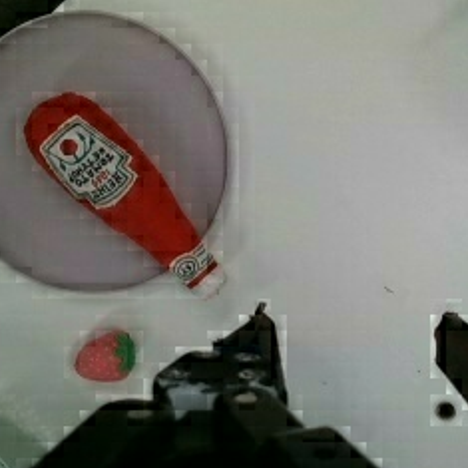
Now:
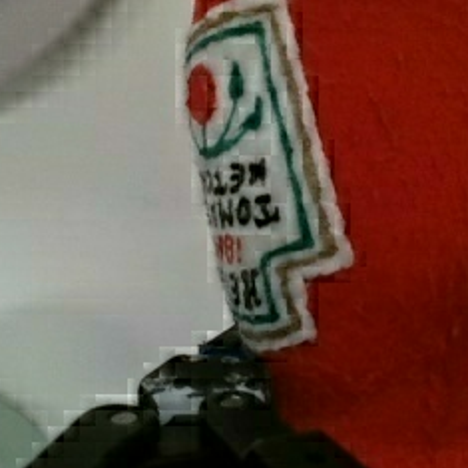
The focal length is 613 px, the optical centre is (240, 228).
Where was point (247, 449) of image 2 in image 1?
on the gripper
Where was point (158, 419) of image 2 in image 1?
on the gripper
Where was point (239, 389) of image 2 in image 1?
on the gripper
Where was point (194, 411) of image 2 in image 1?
on the gripper
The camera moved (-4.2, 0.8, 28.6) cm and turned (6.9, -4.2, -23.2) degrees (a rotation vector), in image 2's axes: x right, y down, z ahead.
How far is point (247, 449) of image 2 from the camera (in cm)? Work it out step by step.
Match in image 1: it moves with the camera, so can't triangulate
Depth ≈ 8.9 cm
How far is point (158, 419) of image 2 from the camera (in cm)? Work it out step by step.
Match in image 1: it moves with the camera, so can't triangulate
Depth ≈ 10.6 cm
